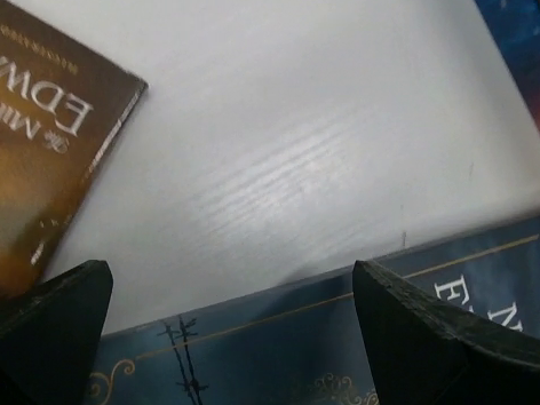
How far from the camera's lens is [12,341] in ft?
0.278

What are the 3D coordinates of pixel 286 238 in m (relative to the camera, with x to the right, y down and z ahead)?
(0.006, 0.014, 0.168)

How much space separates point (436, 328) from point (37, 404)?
8.7 centimetres

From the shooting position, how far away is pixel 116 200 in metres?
0.152

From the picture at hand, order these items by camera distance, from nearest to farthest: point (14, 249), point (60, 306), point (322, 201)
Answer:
point (60, 306) → point (14, 249) → point (322, 201)

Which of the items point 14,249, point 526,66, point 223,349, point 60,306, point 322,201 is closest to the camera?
point 60,306

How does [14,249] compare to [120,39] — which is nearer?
[14,249]

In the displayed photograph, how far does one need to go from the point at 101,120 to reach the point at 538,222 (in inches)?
6.76

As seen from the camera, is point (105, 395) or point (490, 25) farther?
point (490, 25)

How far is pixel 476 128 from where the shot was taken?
19.7 centimetres

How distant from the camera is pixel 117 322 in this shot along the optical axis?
0.486 feet

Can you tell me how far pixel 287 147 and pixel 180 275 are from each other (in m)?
0.062

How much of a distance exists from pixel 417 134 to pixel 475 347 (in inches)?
4.98

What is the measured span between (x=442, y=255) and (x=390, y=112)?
0.061 metres

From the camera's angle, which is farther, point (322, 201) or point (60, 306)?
point (322, 201)

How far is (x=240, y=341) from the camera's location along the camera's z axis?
0.503 feet

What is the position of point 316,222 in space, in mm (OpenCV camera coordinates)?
(18, 8, 172)

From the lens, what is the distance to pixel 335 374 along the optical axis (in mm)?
161

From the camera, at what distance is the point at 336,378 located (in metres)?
0.161

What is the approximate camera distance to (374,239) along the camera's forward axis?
17.9 cm

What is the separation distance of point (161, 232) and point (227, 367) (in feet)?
0.170

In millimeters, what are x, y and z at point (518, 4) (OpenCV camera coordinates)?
(100, -80, 187)

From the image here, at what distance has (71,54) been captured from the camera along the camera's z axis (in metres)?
0.139
